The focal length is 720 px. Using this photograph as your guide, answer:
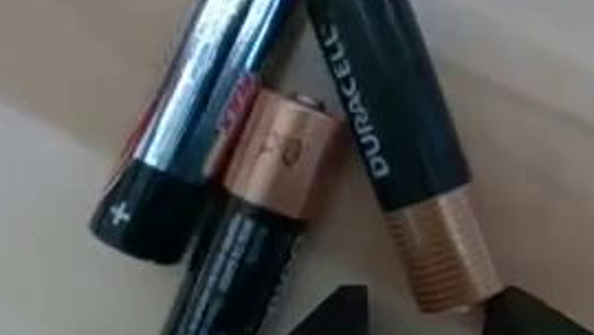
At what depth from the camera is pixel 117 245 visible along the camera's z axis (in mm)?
100

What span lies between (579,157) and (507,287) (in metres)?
0.023

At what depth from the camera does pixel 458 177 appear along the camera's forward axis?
97mm

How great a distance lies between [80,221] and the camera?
114 millimetres

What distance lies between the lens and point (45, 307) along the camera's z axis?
115 millimetres

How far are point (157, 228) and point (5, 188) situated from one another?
0.098ft

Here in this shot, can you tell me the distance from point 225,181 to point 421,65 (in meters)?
0.032

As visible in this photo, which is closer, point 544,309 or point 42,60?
point 544,309

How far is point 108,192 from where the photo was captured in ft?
0.334

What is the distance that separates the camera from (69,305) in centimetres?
11.4

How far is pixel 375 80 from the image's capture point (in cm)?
9.7

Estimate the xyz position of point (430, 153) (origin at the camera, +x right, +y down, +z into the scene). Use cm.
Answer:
(1.8, -0.2, 9.6)

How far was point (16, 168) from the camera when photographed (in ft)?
0.377

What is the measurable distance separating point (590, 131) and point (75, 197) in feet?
0.260

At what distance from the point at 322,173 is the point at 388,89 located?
15mm

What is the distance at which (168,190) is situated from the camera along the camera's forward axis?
0.100 meters

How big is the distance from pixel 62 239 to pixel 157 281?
0.63 inches

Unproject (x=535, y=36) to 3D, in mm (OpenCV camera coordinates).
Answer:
(36, -20, 106)

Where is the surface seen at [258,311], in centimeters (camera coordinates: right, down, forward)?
(-0.5, 2.1, 10.2)

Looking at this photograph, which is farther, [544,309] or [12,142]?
[12,142]
